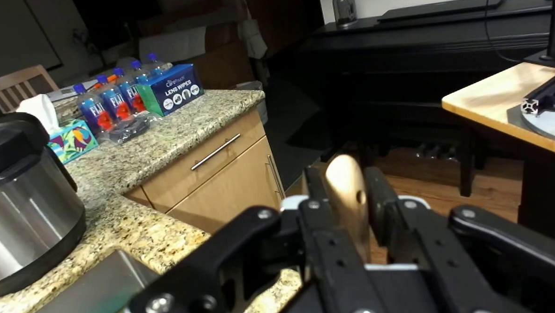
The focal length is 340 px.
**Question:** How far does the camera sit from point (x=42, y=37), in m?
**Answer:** Point (x=42, y=37) lies at roughly 3.770m from the camera.

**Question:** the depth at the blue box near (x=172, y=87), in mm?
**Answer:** The blue box near (x=172, y=87) lies at roughly 1165mm from the camera.

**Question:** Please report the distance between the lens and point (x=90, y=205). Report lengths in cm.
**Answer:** The range from the camera to point (x=90, y=205) is 76.4cm.

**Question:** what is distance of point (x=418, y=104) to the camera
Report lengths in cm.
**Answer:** Point (x=418, y=104) lies at roughly 151.0cm from the camera.

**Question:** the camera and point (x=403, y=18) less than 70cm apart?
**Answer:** no

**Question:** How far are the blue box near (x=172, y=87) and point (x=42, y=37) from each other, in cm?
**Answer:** The blue box near (x=172, y=87) and point (x=42, y=37) are 355.4cm apart.

